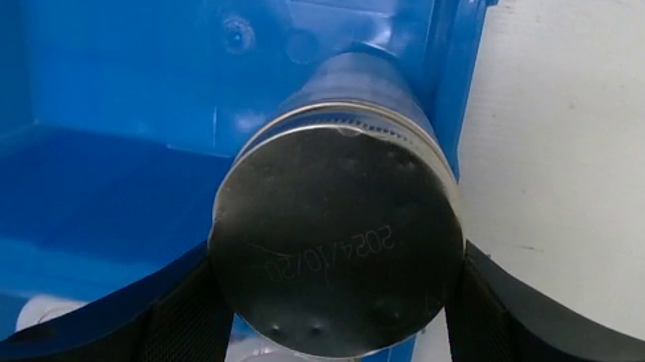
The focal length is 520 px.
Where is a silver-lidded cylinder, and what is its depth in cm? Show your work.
Position in the image: (339, 234)
Edges: (250, 323), (432, 134)
Span in the image = sqrt((432 - 250)^2 + (323 - 134)^2) = 262 px
Real span: about 6.4 cm
Distance from the camera = focal length * real span / span in the image = 520 * 6.4 / 262 = 12.7 cm
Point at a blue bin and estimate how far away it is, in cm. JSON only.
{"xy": [138, 5], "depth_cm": 25.2}
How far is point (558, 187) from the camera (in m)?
0.27
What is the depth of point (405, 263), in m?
0.12
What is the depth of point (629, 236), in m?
0.28
